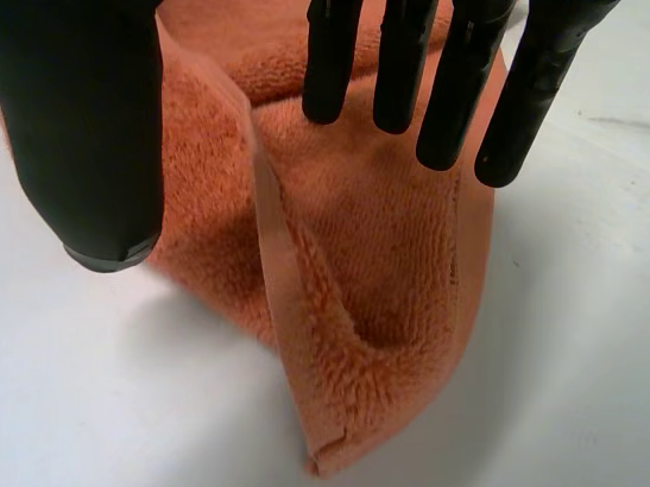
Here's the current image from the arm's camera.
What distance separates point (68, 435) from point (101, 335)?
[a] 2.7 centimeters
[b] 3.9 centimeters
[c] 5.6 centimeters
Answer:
a
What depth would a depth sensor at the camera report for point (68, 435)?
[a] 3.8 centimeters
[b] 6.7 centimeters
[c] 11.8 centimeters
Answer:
c
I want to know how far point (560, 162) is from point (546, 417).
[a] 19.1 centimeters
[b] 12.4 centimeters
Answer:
b
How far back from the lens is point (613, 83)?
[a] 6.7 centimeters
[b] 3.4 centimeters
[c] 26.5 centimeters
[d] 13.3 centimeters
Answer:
c
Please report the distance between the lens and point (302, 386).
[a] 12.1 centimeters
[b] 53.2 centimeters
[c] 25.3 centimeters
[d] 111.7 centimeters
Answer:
a
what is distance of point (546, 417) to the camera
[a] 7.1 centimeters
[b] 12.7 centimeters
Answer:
b
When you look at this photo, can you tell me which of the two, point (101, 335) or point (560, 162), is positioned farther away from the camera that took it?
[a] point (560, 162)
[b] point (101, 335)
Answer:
a
